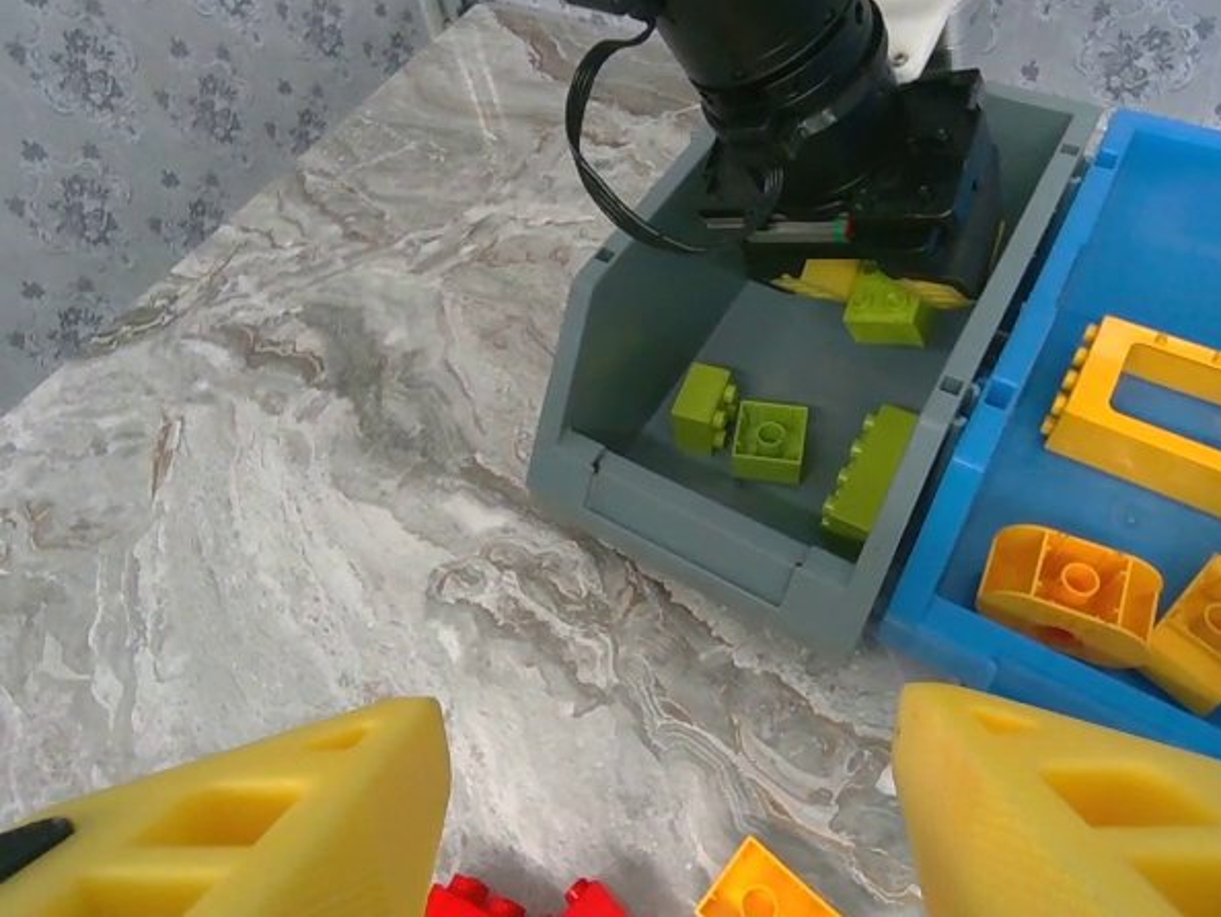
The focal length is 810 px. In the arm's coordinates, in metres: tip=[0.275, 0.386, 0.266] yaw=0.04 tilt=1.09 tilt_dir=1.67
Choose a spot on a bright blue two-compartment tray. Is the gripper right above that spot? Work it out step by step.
Bright blue two-compartment tray: at (1213, 200)
Going straight down, the gripper lands: below the image
Error right in the image ≈ 0.223 m
Error up in the image ≈ 0.253 m
Image right, in the arm's axes = (cos(yaw), sin(yaw)) = (cos(0.04), sin(0.04)) = (0.999, 0.040)
Image up, in the arm's axes = (-sin(yaw), cos(yaw)) = (-0.040, 0.999)
Move = error right · image right + error up · image up = 0.223 · (0.999, 0.040) + 0.253 · (-0.040, 0.999) = (0.213, 0.262) m
Goal = tip + move = (0.275, 0.386) + (0.213, 0.262) = (0.488, 0.648) m
Length of the move = √(0.213² + 0.262²) = 0.338 m
Lined up (within 0.02 m)? 0.338 ≥ 0.02, so no
